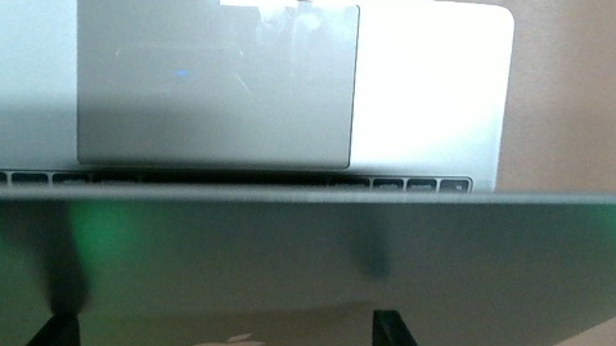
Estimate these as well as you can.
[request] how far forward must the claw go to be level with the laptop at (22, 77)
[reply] 7.2 centimetres
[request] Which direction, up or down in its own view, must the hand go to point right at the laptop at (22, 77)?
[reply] up
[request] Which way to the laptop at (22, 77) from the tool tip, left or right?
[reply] left
